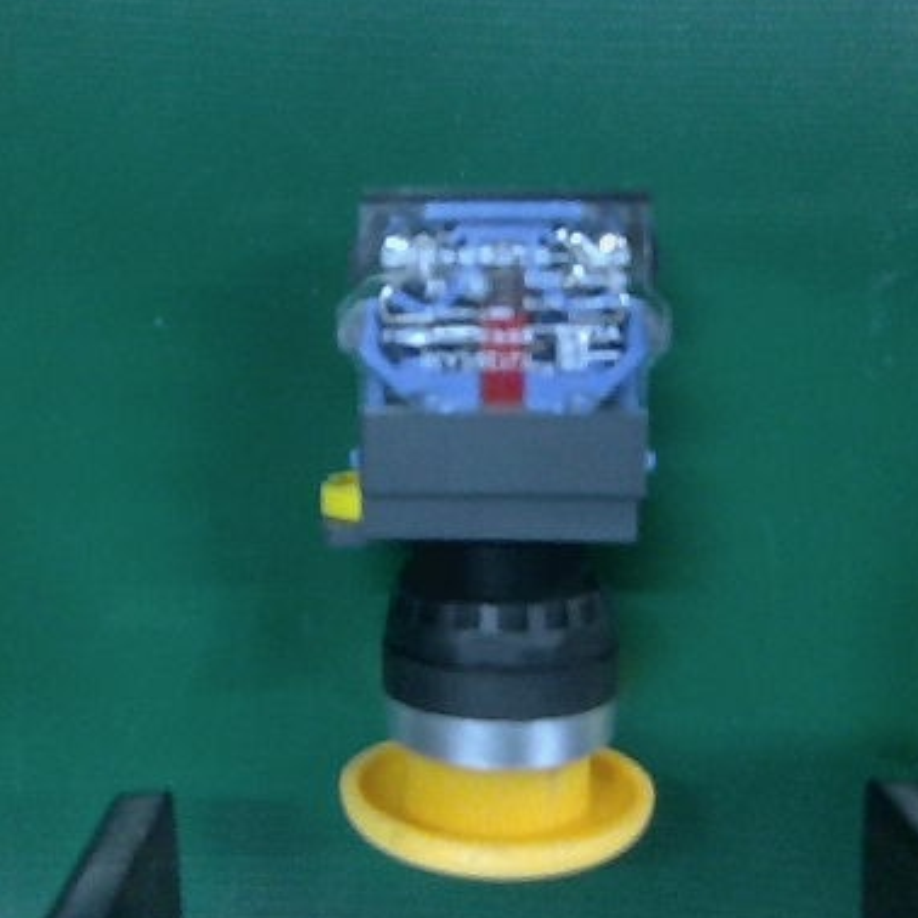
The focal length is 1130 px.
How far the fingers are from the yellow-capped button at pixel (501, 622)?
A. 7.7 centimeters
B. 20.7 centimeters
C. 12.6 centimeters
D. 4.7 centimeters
D. 4.7 centimeters

